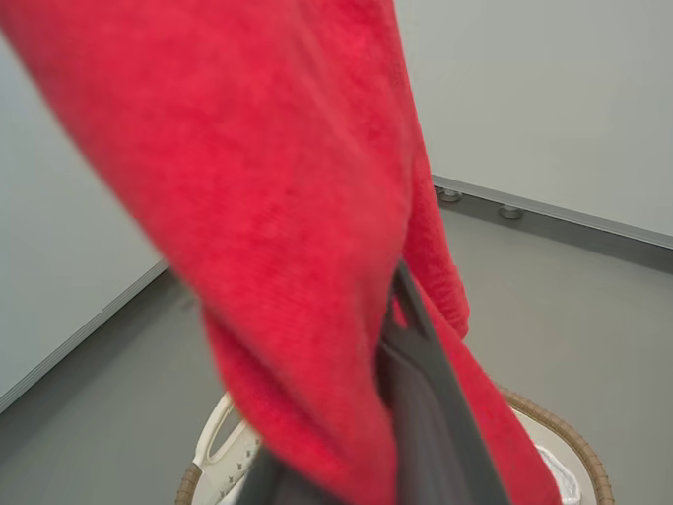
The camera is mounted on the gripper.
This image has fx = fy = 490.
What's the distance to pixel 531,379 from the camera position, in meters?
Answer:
0.573 meters
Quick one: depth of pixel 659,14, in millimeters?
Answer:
444 millimeters
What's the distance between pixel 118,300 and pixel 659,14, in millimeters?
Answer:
698 millimeters
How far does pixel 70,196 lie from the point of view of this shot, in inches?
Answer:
21.2 inches
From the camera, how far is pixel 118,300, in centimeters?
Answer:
63.9 centimeters
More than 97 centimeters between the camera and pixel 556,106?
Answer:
No
